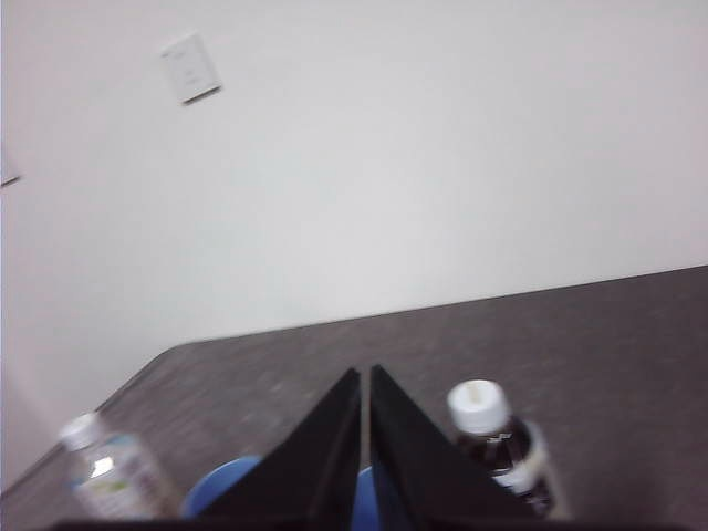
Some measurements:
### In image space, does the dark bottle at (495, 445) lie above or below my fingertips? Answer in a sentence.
In the 2D image, the dark bottle at (495, 445) is below the fingertips.

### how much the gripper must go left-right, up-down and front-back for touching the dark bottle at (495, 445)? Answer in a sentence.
Getting the fingertips onto the dark bottle at (495, 445) requires moving 3.0 inches right, 5.2 inches down and 5.1 inches forward.

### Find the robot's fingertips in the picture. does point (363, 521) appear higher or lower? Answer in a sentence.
Point (363, 521) is lower in the picture.

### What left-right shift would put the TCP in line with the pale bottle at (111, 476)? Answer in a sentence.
The arm's lateral step to align the jaws with the pale bottle at (111, 476) is 8.7 inches left.

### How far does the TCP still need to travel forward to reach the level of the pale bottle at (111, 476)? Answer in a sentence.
The gripper's remaining advance to be level with the pale bottle at (111, 476) is 9.4 inches.

